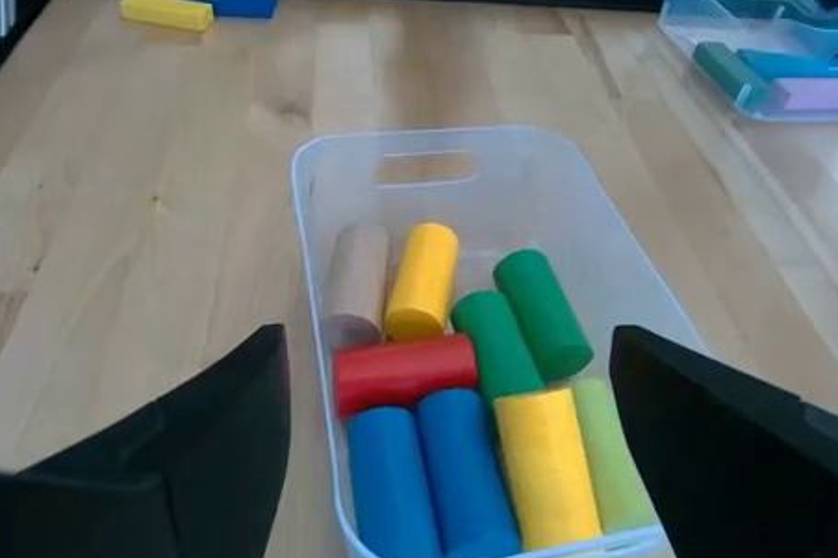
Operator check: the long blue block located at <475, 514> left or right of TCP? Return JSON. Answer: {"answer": "right"}
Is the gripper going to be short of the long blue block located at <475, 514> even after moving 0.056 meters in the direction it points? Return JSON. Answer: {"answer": true}
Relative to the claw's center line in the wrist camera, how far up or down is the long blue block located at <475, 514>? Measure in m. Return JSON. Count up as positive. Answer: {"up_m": -0.107}
